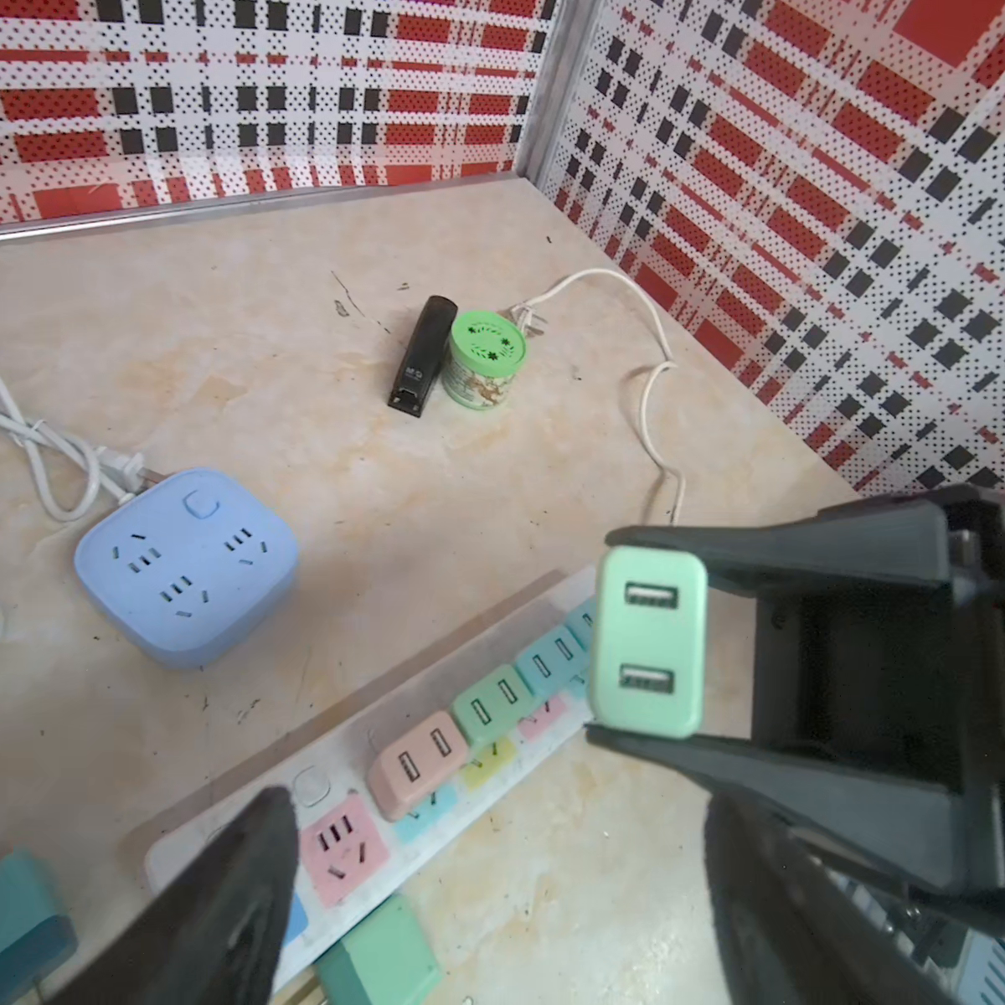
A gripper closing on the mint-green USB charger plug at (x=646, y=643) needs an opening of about 2.5 cm.
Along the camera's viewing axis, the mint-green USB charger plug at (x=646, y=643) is 13.1 cm out.
